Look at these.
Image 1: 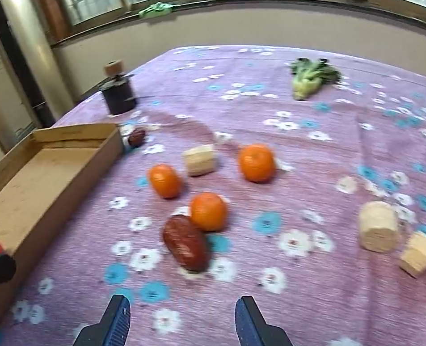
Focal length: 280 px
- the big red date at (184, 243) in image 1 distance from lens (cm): 20
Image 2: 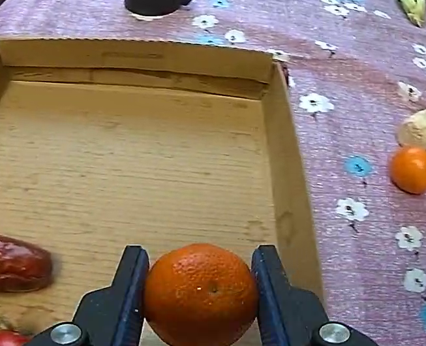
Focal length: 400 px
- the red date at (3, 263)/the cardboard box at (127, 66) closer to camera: red date
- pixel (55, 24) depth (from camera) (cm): 32
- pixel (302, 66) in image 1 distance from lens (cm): 47
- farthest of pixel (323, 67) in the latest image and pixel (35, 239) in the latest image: pixel (323, 67) in the latest image
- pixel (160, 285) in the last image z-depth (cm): 10
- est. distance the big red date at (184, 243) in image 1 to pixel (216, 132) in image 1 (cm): 17
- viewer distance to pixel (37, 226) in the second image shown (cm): 20
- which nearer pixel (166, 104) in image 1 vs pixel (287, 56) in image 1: pixel (166, 104) in image 1
